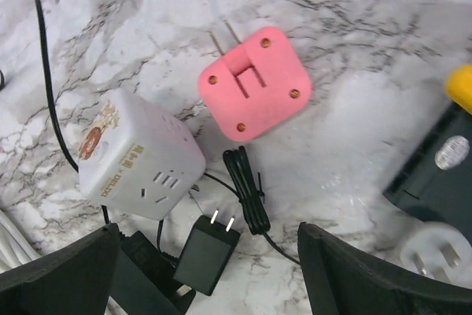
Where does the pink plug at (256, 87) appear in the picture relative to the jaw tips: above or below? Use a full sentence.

The pink plug at (256, 87) appears above the jaw tips in the picture.

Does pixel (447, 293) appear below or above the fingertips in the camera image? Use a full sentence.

Pixel (447, 293) appears below the fingertips in the camera image.

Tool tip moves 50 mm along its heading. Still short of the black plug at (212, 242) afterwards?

no

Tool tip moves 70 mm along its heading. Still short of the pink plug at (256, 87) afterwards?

yes

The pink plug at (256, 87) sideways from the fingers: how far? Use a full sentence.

The sideways correction needed to align the end effector with the pink plug at (256, 87) is 0.028 m right.

